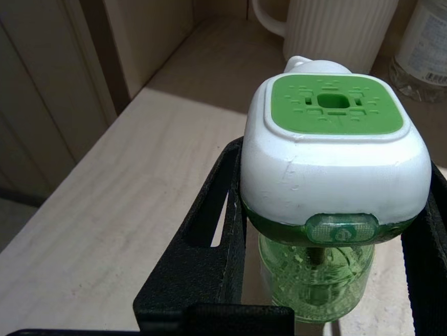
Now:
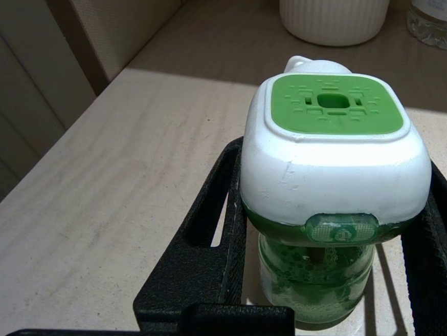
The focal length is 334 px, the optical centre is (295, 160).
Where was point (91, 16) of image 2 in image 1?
[125, 46]
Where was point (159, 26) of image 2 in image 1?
[174, 49]
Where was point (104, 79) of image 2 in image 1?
[126, 96]
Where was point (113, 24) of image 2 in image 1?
[140, 51]
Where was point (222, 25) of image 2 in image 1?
[230, 54]
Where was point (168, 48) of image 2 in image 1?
[182, 72]
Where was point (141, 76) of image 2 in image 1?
[159, 97]
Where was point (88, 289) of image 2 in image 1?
[122, 285]
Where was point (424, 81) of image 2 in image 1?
hidden
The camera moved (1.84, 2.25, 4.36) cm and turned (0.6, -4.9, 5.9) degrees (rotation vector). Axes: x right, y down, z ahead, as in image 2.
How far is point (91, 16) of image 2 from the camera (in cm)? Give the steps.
In image 1: (125, 46)
Lens distortion: small
With the camera's turn undone = (125, 46) rotated by (-0.6, 4.9, -5.9) degrees = (150, 70)
Shift in x = 150 - 91 = 59 px
Pixels from centre = 150 - 295 = -145 px
Depth = (focal length * move right - pixels from centre * move ahead) / shift = (334 * 1.84 - (-145) * 4.36) / 59 = (614.56 - (-632.2)) / 59 = 1246.76 / 59 = 21.1 cm
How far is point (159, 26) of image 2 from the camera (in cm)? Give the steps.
In image 1: (174, 49)
Lens distortion: small
With the camera's turn undone = (174, 49) rotated by (-0.6, 4.9, -5.9) degrees = (196, 67)
Shift in y = 67 - 26 = 41 px
Pixels from centre = 67 - 160 = -93 px
Depth = (focal length * move down - pixels from centre * move ahead) / shift = (334 * 2.25 - (-93) * 4.36) / 41 = (751.5 - (-405.48)) / 41 = 1156.98 / 41 = 28.2 cm
